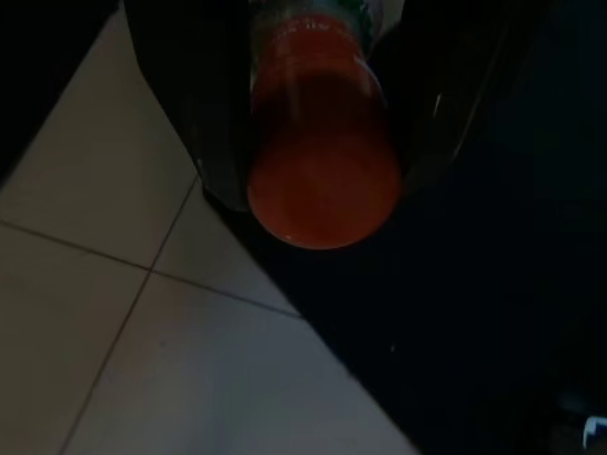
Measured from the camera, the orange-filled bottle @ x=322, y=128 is 0.08 m away.
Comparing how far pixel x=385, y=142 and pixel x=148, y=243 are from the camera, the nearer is pixel x=385, y=142.
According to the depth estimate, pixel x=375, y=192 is 0.08 m from the camera.
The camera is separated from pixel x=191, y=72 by 0.07 m.
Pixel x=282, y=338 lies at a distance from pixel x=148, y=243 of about 0.18 m.
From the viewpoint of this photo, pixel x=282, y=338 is 0.53 m away.
